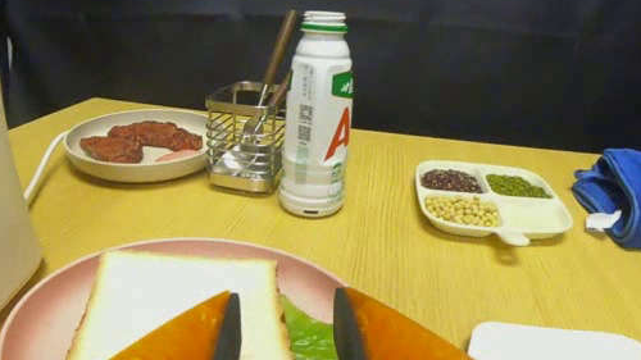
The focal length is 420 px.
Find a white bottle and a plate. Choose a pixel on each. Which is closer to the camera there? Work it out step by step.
White bottle: pixel (323, 77), depth ≈ 34.1 cm
Plate: pixel (39, 329), depth ≈ 17.3 cm
Compare the depths: 17.3 < 34.1
Closer to the camera: plate
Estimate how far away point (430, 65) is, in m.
0.66
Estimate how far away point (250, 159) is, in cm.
42.5
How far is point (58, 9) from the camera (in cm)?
75.4
